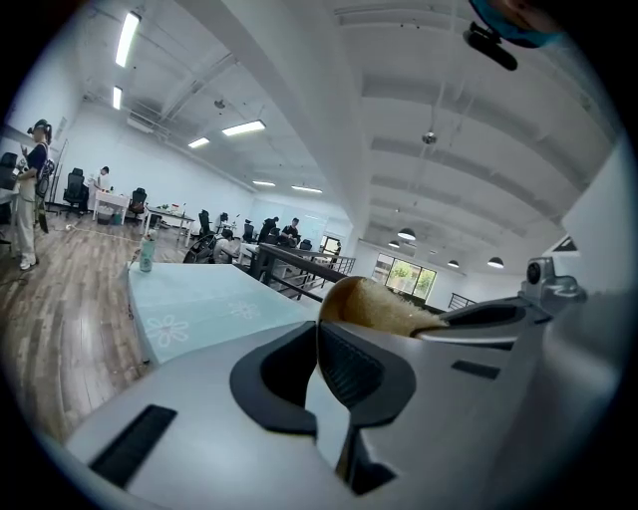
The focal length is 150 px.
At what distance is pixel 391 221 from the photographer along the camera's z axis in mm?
5906

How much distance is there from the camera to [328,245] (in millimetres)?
5934

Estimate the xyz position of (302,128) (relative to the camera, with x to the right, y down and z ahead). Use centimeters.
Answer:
(-13.3, -114.6, 118.6)

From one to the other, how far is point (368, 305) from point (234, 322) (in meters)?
0.622

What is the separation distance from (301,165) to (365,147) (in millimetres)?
2569

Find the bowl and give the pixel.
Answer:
(371,303)

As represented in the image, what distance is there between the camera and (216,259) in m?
2.142

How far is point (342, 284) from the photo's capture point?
0.426 ft

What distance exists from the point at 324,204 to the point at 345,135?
3.937m

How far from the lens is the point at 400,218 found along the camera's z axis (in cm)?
578.3

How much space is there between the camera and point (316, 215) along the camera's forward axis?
5.819 m

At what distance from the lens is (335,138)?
162.0 centimetres

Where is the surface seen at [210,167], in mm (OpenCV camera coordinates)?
(-3886, -3039, 4437)

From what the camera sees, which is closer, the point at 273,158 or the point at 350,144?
the point at 350,144

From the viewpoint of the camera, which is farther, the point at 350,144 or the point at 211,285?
the point at 350,144

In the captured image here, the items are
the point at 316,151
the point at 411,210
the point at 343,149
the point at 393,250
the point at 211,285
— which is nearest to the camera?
the point at 211,285

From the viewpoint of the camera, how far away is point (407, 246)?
5794mm

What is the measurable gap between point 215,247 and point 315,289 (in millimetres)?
2351
